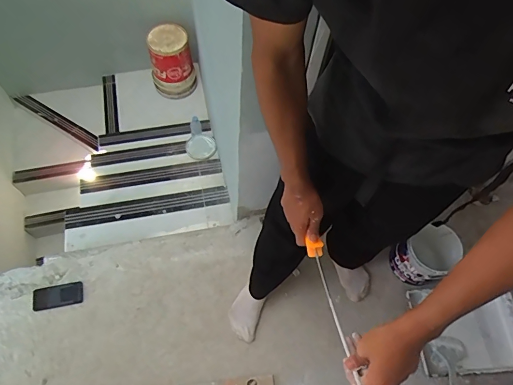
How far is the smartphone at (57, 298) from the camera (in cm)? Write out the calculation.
Opposite edges: (32, 301), (83, 291)
Physical size across the line of sight ≈ 17.9 cm
Apparent size = √((83 - 32)² + (301 - 291)²) = 52 px
Focal length ≈ 380 px
Distance = focal length × physical size / apparent size = 380 × 17.9 / 52 = 130.8 cm
